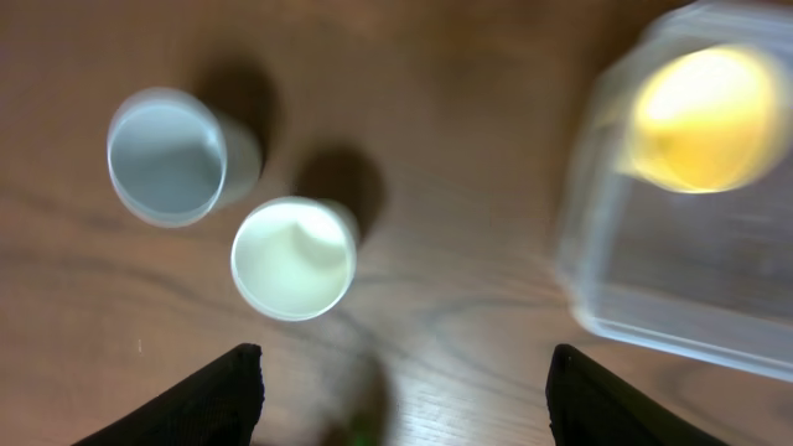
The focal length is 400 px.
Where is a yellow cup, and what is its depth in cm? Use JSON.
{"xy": [706, 141], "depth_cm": 23.4}
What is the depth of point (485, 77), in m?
0.30
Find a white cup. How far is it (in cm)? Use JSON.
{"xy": [295, 240], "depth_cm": 31.0}
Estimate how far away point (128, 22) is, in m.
0.31
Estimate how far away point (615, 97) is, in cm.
29.4
